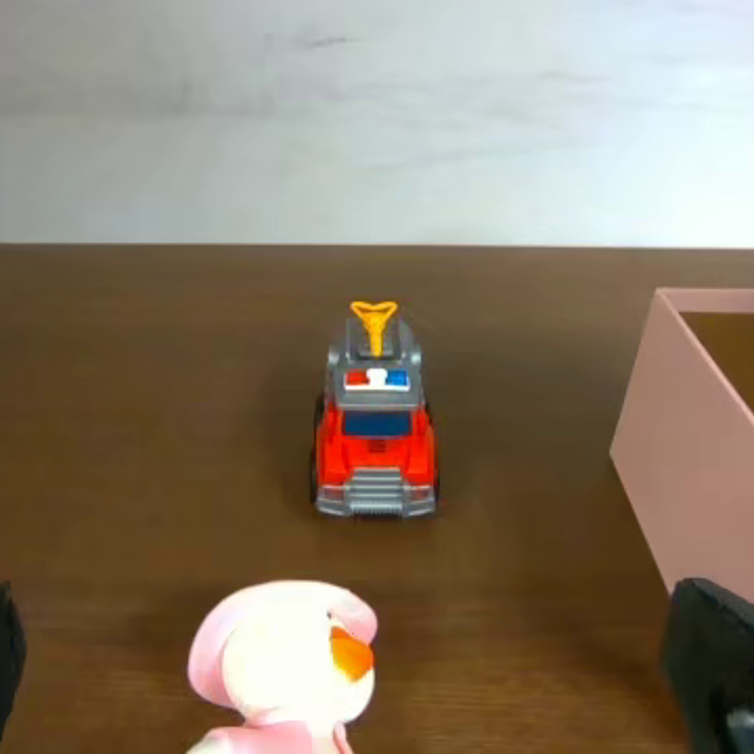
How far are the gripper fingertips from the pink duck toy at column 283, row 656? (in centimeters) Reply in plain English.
The Euclidean distance from the gripper fingertips to the pink duck toy at column 283, row 656 is 15 centimeters.
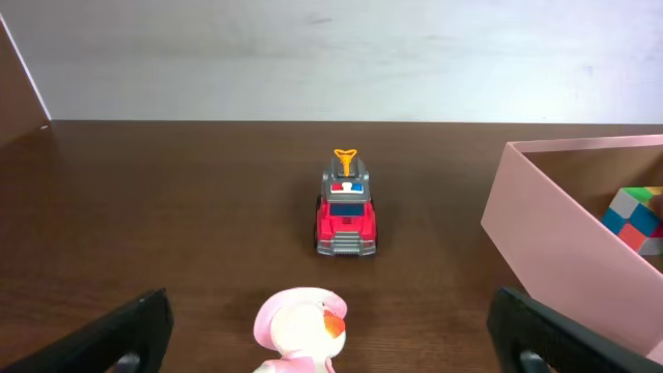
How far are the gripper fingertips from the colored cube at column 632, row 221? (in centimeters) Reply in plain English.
The Euclidean distance from the gripper fingertips to the colored cube at column 632, row 221 is 39 centimeters.
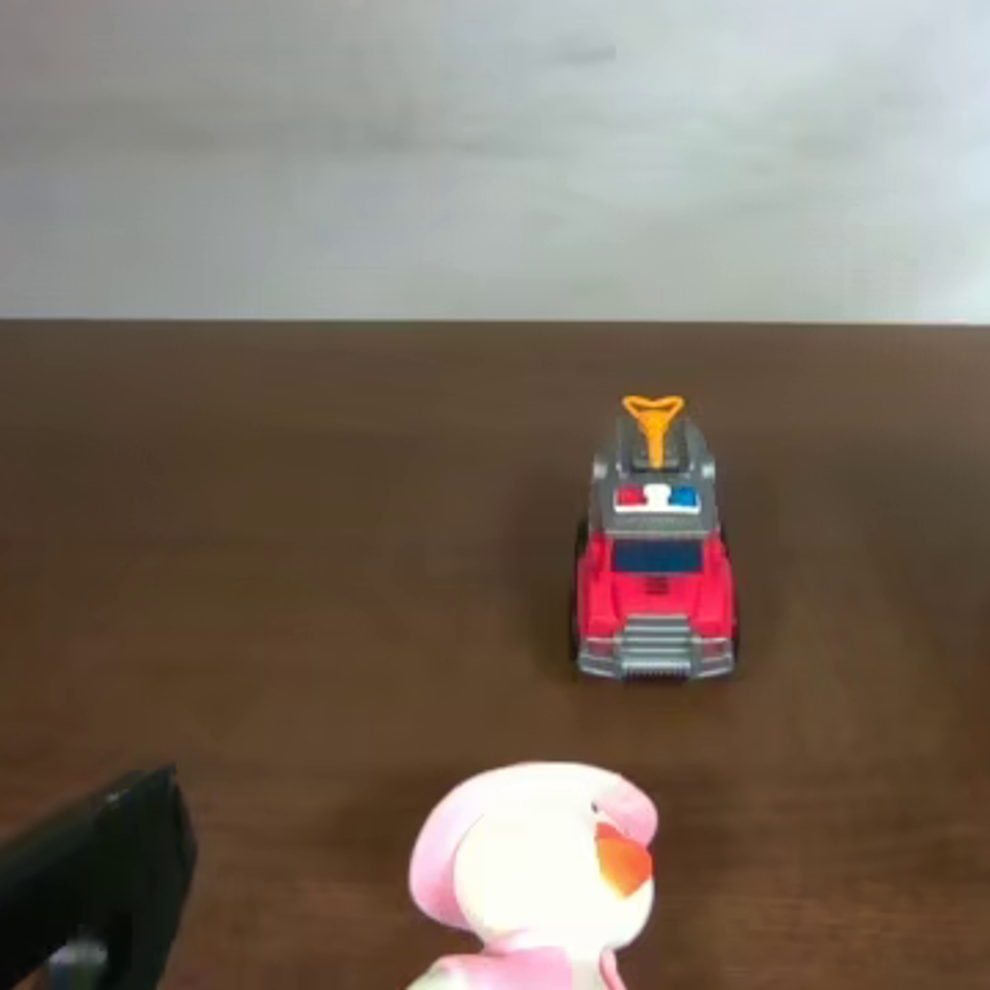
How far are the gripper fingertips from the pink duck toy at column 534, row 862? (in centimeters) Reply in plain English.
The Euclidean distance from the gripper fingertips to the pink duck toy at column 534, row 862 is 15 centimeters.
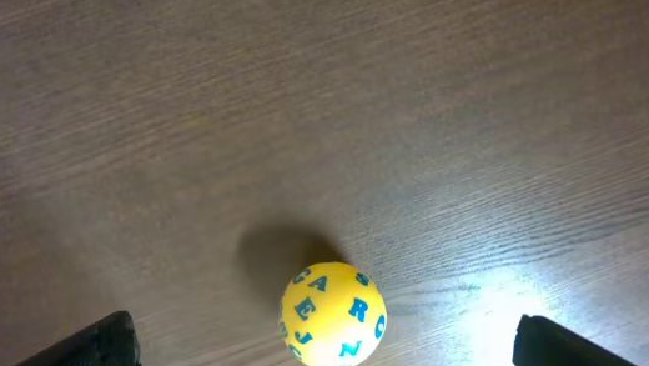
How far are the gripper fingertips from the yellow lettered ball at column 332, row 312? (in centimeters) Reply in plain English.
The Euclidean distance from the gripper fingertips to the yellow lettered ball at column 332, row 312 is 14 centimeters.
